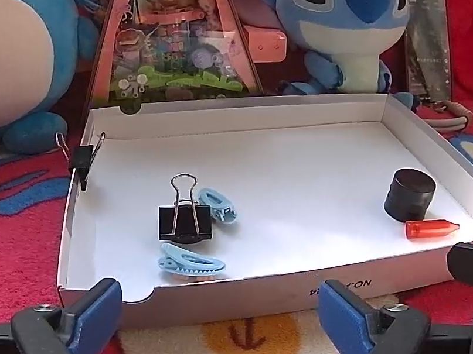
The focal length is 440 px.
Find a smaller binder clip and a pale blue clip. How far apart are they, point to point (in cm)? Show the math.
Smaller binder clip: at (184, 222), depth ≈ 27.3 cm
Pale blue clip: at (181, 261), depth ≈ 24.7 cm
Difference across the image ≈ 2.1 cm
Depth difference = 27.3 − 24.7 = 2.6 cm
Total distance = √(difference across the image² + depth difference²) = √(2.1² + 2.6²) = 3.3 cm
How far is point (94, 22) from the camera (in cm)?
39.1
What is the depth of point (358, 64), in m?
0.43
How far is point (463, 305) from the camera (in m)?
0.24
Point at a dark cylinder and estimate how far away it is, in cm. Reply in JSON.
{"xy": [409, 198], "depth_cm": 29.5}
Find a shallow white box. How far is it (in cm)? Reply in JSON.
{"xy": [305, 169], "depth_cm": 36.2}
